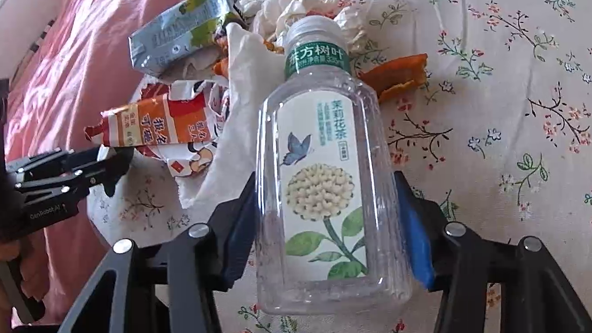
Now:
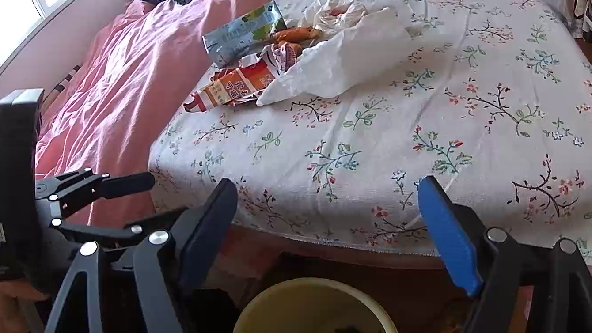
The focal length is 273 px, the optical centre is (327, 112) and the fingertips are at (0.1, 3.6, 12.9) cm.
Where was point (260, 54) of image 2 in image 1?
[198, 85]
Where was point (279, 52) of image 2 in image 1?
[211, 97]
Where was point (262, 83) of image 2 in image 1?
[190, 133]
